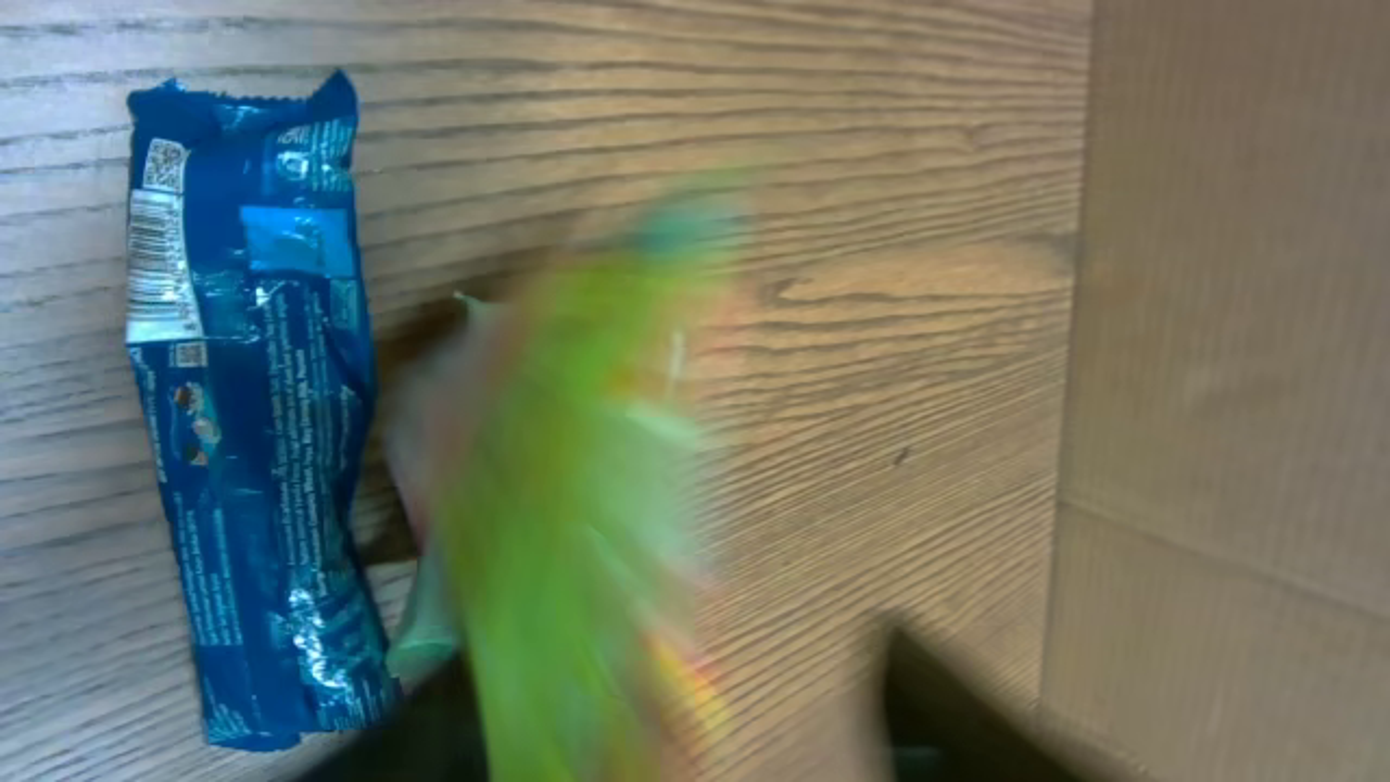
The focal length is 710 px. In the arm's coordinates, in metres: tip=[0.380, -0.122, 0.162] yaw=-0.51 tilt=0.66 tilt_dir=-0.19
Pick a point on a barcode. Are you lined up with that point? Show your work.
Barcode: at (161, 318)
Going straight down, the gripper lands at: (383, 400)
Gap right in the image ~ -0.053 m
Gap up in the image ~ 0.033 m
Image right, in the arm's axes = (cos(yaw), sin(yaw)) = (cos(-0.51), sin(-0.51)) = (0.873, -0.488)
Image up, in the arm's axes = (-sin(yaw), cos(yaw)) = (0.488, 0.873)
Move = gap right * image right + gap up * image up = -0.053 * (0.873, -0.488) + 0.033 * (0.488, 0.873) = (-0.030, 0.055) m
Goal = tip + move = (0.380, -0.122) + (-0.030, 0.055) = (0.350, -0.067) m
Distance to move = sqrt((-0.030)**2 + 0.055**2) = 0.063 m
Lined up (within 0.02 m)? 0.063 >= 0.02, so no
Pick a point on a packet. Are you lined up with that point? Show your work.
Packet: at (248, 333)
Going straight down, the gripper lands at: (383, 400)
Gap right in the image ~ -0.036 m
Gap up in the image ~ 0.029 m
Image right, in the arm's axes = (cos(yaw), sin(yaw)) = (cos(-0.51), sin(-0.51)) = (0.873, -0.488)
Image up, in the arm's axes = (-sin(yaw), cos(yaw)) = (0.488, 0.873)
Move = gap right * image right + gap up * image up = -0.036 * (0.873, -0.488) + 0.029 * (0.488, 0.873) = (-0.017, 0.043) m
Goal = tip + move = (0.380, -0.122) + (-0.017, 0.043) = (0.363, -0.079) m
Distance to move = sqrt((-0.017)**2 + 0.043**2) = 0.046 m
Lined up (within 0.02 m)? 0.046 >= 0.02, so no
